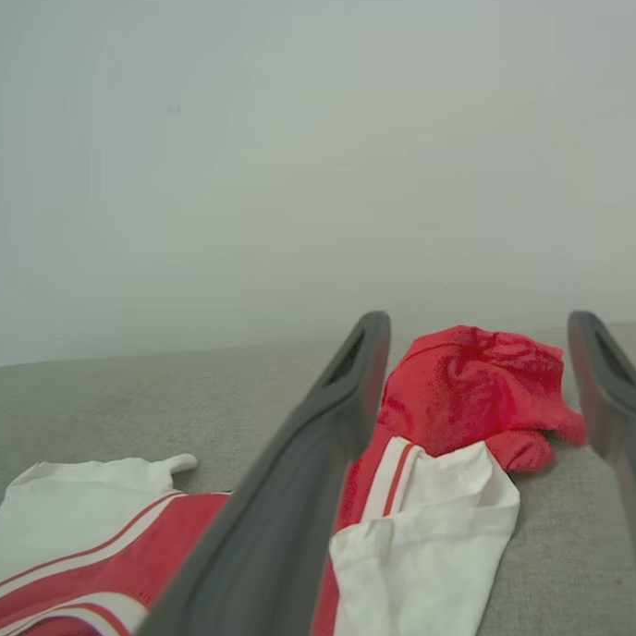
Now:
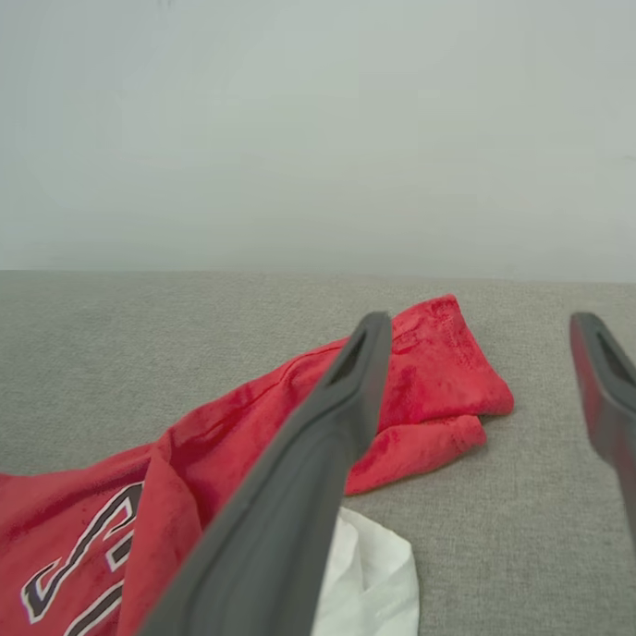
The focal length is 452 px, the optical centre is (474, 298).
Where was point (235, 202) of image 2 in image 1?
[246, 281]
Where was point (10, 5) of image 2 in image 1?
[36, 120]
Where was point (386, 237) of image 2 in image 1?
[391, 300]
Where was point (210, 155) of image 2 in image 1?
[221, 239]
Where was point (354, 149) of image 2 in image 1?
[354, 221]
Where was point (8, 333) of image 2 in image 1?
[35, 421]
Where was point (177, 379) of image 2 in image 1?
[194, 453]
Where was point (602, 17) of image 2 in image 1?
[571, 81]
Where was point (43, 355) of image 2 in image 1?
[68, 440]
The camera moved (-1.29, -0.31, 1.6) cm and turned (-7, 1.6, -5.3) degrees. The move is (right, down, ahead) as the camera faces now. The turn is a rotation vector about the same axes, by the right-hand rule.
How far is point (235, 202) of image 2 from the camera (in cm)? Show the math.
Same point in image 1: (246, 281)
Lens distortion: small
Corrected for the turn = (246, 281) rotated by (7, -1.6, 5.3) degrees = (232, 202)
Parallax in x = 232 - 235 = -3 px, too small to triangulate
Estimated depth ≈ 62.8 cm
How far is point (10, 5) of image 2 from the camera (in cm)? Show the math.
Same point in image 1: (36, 120)
Lens distortion: too large to triangulate
Estimated depth ≈ 51.1 cm
